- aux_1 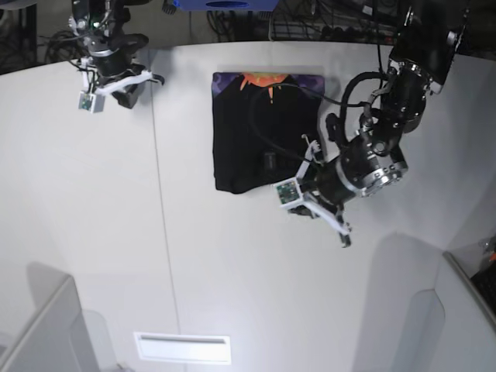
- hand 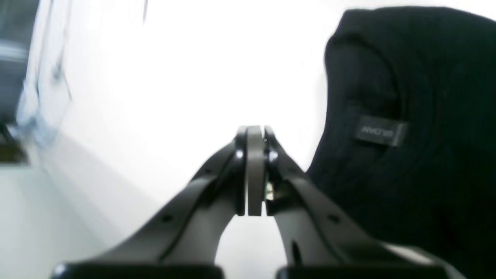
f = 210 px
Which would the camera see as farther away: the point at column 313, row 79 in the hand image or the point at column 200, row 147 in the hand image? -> the point at column 200, row 147 in the hand image
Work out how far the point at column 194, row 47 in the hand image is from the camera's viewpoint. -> 12.4 inches
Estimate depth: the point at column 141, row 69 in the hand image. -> 15.9 inches
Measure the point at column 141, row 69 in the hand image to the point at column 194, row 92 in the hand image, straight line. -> 6.5 inches
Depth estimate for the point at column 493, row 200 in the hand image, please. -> 5.9 inches
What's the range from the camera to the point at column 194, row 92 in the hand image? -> 12.6 inches
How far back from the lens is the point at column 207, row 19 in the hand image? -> 11.7 inches
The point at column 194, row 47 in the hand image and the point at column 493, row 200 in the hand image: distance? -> 14.2 inches
